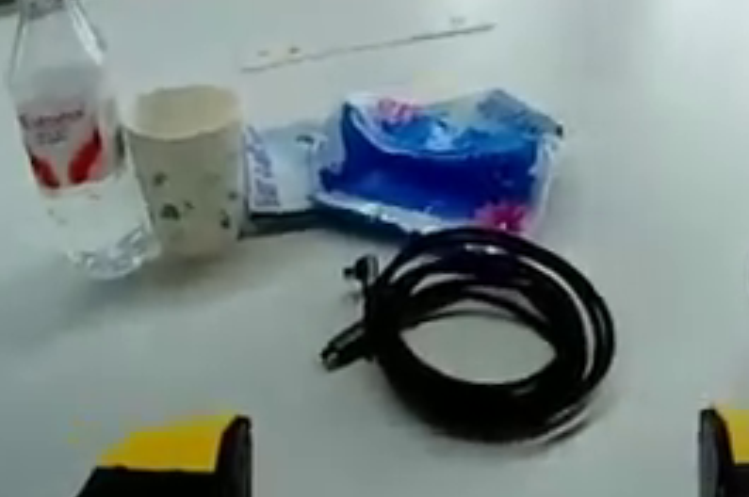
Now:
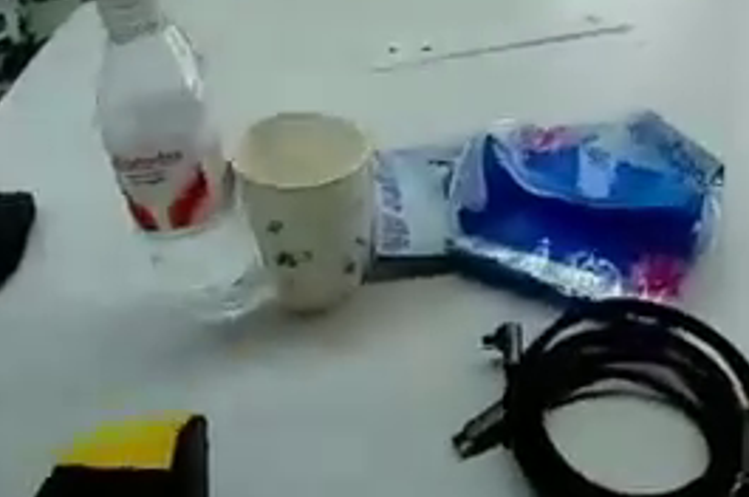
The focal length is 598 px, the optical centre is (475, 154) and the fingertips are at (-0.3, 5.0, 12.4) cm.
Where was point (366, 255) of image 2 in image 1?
[239, 211]
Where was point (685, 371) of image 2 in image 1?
[529, 291]
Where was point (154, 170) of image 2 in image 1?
[56, 129]
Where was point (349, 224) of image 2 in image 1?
[224, 179]
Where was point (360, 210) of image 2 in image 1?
[233, 165]
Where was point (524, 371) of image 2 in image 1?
[379, 291]
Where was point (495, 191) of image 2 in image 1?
[352, 152]
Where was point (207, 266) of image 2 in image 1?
[102, 226]
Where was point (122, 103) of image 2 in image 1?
[31, 72]
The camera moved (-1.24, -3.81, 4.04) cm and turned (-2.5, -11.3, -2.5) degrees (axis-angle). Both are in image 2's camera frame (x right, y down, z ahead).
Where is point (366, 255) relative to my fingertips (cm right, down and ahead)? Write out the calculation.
Match in image 1: (239, 211)
Lens distortion: small
Without the rotation = (239, 211) rotated by (2.5, 11.3, 2.5) degrees = (366, 175)
Shift in y = 175 - 255 = -80 px
Pixels from centre = 175 - 154 = 21 px
Depth = (focal length * move down - pixels from centre * move ahead) / shift = (598 * (-3.81) - 21 * 4.04) / (-80) = (-2278.38 - 84.84) / (-80) = -2363.22 / (-80) = 29.5 cm
Right of the camera: about -5.5 cm
Down from the camera: about 5.1 cm
From the fingertips = (right, down, depth) - fingertips = (-5.5, 5.1, 29.5) - (-0.3, 5.0, 12.4) = (-5.2, 0.1, 17.1) cm
If I closed now, would that point be between the fingertips? no
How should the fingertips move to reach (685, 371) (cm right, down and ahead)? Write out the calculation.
Match in image 1: (529, 291)
Lens distortion: too large to triangulate
Depth: about 23.6 cm
Right of the camera: about 9.1 cm
Down from the camera: about 9.4 cm
From the fingertips = (right, down, depth) - fingertips = (9.1, 9.4, 23.6) - (-0.3, 5.0, 12.4) = (9.4, 4.4, 11.2) cm
If I closed now, would that point be between the fingertips? no
